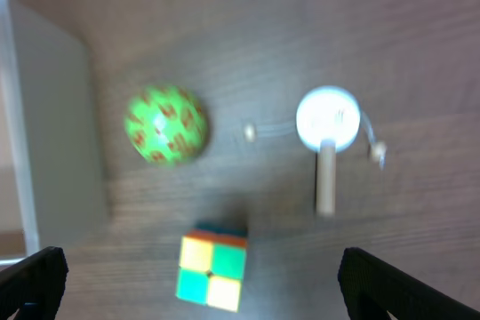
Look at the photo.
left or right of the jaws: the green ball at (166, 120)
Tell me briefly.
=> Confirmed: left.
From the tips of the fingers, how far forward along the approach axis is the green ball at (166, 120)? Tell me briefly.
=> Around 13.0 centimeters to go.
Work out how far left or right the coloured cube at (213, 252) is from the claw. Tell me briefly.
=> From here, 1.1 centimeters right.
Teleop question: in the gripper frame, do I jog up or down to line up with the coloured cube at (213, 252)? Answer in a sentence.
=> Move down.
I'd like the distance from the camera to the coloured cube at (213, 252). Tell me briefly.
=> Depth: 22.0 centimeters.
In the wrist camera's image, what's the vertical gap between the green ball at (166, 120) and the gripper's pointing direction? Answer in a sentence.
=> The green ball at (166, 120) is 0.9 centimeters up.
